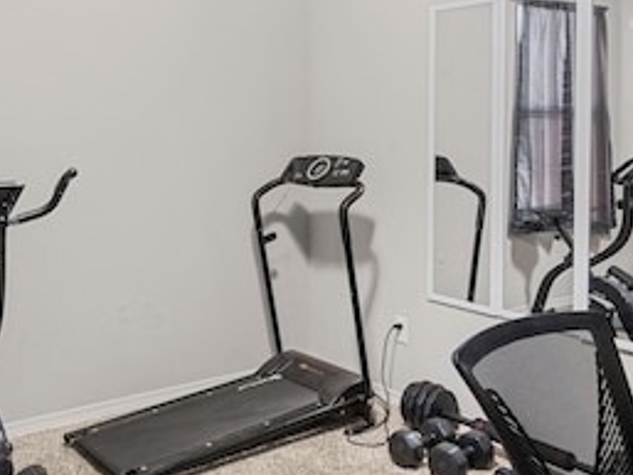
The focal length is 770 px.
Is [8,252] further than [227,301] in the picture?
No

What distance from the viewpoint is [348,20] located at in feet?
13.3

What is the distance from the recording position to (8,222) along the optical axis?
2740 millimetres

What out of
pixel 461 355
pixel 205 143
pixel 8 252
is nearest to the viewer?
pixel 461 355

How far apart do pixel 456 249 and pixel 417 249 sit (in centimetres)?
22

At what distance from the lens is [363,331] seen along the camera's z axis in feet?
13.1

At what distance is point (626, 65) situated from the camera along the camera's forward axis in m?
3.03

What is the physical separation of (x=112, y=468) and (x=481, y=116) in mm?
2171

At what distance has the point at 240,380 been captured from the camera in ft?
13.0

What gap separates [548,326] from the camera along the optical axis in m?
1.78

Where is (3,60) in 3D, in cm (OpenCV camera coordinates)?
(-137, -77, 316)

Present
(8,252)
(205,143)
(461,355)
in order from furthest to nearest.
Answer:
(205,143) > (8,252) > (461,355)

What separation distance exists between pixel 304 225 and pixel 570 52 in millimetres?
1729

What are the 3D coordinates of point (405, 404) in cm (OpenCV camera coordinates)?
(37, 72, 364)

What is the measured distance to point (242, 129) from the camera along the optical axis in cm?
405

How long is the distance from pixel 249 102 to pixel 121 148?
802mm

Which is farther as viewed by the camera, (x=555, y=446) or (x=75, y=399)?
(x=75, y=399)

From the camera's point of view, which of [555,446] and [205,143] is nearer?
[555,446]

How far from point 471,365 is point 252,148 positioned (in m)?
2.70

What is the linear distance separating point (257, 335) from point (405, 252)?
0.96 m

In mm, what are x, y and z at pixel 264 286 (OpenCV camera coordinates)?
(-292, 252, 4225)

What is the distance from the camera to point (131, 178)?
365cm

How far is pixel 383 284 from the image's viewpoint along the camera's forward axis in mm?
4073
